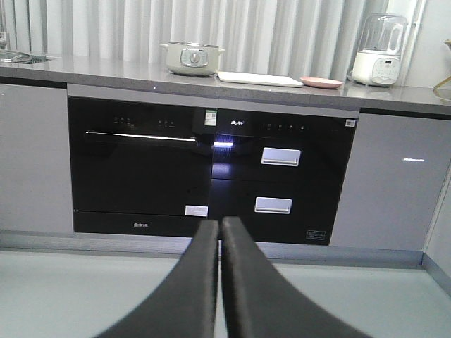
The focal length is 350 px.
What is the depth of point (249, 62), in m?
1.986
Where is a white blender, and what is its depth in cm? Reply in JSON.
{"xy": [380, 53], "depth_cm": 177.6}
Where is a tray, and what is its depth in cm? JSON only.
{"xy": [258, 79], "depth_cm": 161.6}
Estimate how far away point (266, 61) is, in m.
1.949
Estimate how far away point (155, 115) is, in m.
1.395
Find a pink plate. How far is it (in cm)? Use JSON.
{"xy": [321, 83], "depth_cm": 155.3}
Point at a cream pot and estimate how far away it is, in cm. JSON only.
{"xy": [190, 59], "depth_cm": 149.6}
